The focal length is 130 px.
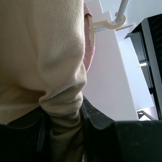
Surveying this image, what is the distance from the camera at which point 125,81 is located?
68.6 centimetres

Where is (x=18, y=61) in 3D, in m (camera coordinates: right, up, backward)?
(-0.047, 0.015, -0.096)

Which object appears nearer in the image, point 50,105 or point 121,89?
point 50,105

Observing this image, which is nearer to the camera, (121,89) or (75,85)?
(75,85)

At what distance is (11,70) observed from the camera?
0.329 feet

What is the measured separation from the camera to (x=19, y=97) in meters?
0.108

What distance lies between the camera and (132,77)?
185.5 centimetres

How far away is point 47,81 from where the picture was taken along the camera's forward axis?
76mm

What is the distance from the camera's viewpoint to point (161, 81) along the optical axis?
3.342m

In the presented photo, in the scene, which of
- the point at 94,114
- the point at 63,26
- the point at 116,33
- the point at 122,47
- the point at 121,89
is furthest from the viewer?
the point at 122,47

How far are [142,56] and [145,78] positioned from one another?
0.542 metres

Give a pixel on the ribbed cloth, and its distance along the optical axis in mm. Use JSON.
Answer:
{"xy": [31, 50], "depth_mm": 90}

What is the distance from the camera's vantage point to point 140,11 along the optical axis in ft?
3.818

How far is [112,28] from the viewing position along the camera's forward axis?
48.5 cm

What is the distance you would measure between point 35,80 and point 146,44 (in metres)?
3.812

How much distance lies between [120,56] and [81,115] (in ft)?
2.106

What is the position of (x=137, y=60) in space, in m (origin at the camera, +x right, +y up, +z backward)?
(0.775, 0.282, -1.875)
